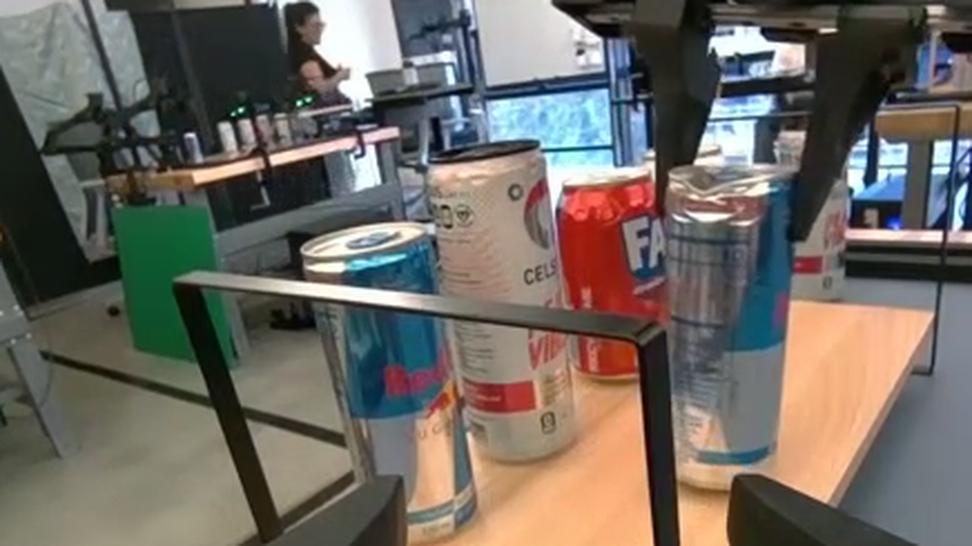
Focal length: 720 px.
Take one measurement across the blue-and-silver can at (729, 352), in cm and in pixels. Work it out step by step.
Physical size ≈ 14.3 cm
Edges: (729, 166), (729, 484)
Apparent size = 484 − 166 = 318 px
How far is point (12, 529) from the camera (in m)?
2.237
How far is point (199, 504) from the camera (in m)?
2.190
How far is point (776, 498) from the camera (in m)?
0.094
